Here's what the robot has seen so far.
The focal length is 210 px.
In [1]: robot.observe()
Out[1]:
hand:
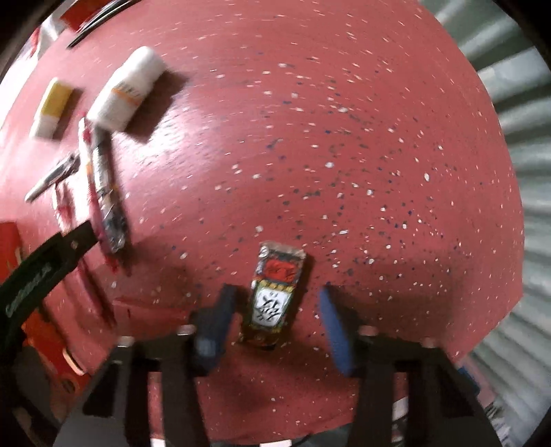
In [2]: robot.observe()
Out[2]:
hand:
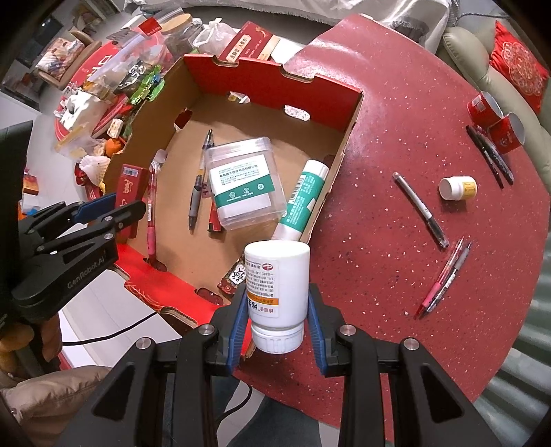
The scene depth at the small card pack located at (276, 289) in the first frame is 11.4 cm.
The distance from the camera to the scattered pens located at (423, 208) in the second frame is 23.4 cm.
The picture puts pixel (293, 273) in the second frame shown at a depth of 9.3 cm.
